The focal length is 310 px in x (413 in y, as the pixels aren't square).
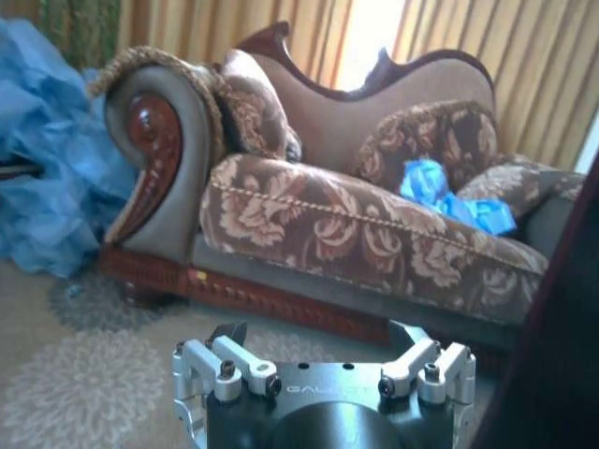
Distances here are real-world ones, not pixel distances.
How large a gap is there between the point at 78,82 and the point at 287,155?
83.3 centimetres

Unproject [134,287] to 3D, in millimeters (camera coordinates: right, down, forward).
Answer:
(-564, 153, 1016)

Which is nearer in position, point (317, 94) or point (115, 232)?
point (115, 232)

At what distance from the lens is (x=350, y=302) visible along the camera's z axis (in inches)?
42.64

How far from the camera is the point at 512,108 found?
2638 mm

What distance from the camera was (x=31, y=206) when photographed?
39.73 inches

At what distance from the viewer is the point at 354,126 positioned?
176.7cm

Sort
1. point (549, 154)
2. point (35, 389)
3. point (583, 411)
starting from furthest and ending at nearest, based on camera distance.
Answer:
point (549, 154) > point (35, 389) > point (583, 411)

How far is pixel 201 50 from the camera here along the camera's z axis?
2142 millimetres

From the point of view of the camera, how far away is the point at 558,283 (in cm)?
69.0

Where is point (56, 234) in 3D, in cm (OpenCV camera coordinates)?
(-78.3, 1.9, 96.3)

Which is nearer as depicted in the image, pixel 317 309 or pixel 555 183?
pixel 317 309

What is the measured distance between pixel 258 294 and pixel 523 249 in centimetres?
98.3

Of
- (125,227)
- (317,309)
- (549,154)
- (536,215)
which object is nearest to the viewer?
(125,227)

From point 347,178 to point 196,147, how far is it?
1.891 ft

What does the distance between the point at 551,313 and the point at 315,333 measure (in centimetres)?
74.2

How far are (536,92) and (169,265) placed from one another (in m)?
3.086

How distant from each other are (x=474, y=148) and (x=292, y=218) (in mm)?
1246

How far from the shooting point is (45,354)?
2.549 ft

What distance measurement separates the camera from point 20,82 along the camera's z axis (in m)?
1.048

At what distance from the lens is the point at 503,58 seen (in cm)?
246.9

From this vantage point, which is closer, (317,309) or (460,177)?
(317,309)

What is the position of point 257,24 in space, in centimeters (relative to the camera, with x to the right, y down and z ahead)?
(-32.2, -108.6, 217.7)
